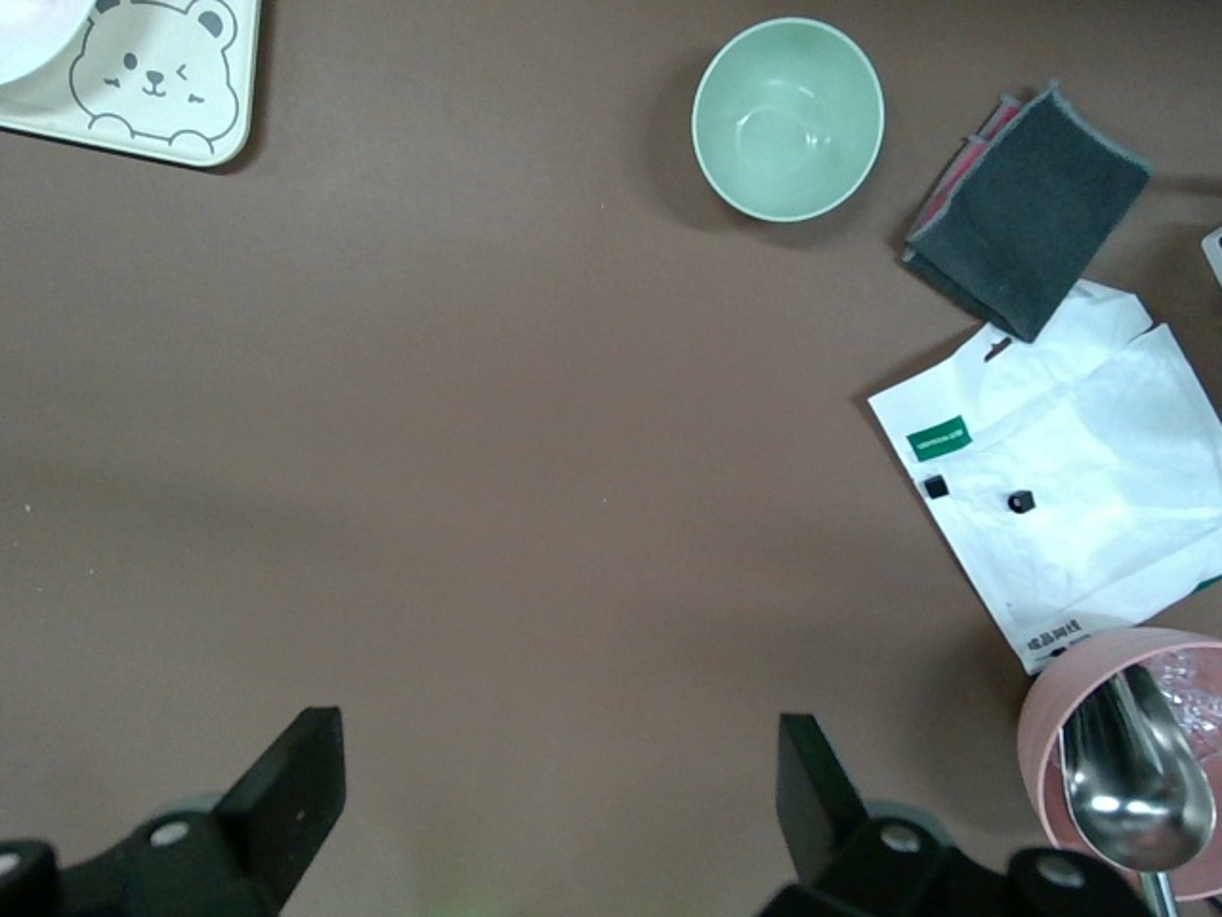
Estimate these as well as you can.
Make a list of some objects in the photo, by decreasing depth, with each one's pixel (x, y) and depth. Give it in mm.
white paper bag: [1074, 474], 553 mm
metal spoon: [1137, 789], 542 mm
pink bowl: [1056, 692], 520 mm
dark gray cloth: [1028, 218], 508 mm
white bear tray: [172, 81], 507 mm
green bowl: [787, 119], 501 mm

